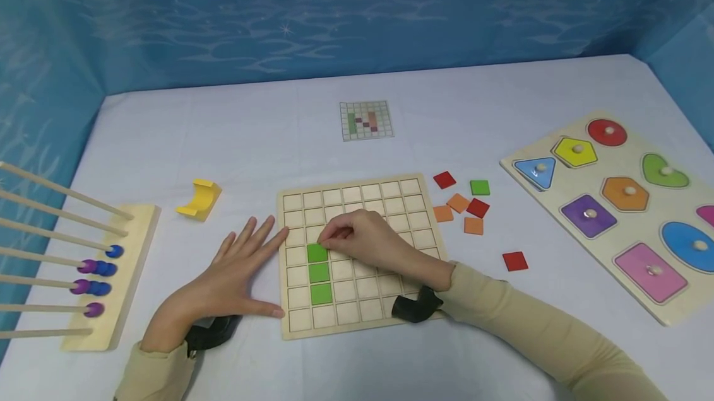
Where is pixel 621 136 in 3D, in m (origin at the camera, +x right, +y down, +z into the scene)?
(0.416, -0.112, 0.462)

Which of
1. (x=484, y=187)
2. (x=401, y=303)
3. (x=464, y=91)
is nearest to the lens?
(x=401, y=303)

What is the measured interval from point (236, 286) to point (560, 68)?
0.663 meters

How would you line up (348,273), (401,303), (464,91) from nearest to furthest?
(401,303) → (348,273) → (464,91)

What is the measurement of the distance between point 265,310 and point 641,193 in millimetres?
546

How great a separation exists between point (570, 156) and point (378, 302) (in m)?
0.376

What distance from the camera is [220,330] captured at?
1.163 feet

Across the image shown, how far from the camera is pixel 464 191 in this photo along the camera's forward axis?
0.443 m

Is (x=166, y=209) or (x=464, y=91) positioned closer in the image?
(x=166, y=209)

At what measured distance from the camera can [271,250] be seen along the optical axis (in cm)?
41.0

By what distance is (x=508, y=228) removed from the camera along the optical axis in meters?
0.416

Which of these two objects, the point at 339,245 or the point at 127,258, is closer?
the point at 339,245

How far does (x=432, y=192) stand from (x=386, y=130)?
0.142 metres

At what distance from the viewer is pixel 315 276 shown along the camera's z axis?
40.2 centimetres

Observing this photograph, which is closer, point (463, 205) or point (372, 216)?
point (372, 216)

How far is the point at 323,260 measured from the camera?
1.336 ft

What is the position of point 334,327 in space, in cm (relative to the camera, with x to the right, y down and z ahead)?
(-2.7, 17.3, 37.4)

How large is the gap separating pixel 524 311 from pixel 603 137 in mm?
355

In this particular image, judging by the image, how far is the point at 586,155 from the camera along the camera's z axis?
1.482 ft

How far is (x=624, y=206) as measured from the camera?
415 millimetres

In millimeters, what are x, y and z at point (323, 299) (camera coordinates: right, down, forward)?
(-43, 140, 389)

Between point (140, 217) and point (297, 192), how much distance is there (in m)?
0.229

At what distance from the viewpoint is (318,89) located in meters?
0.552
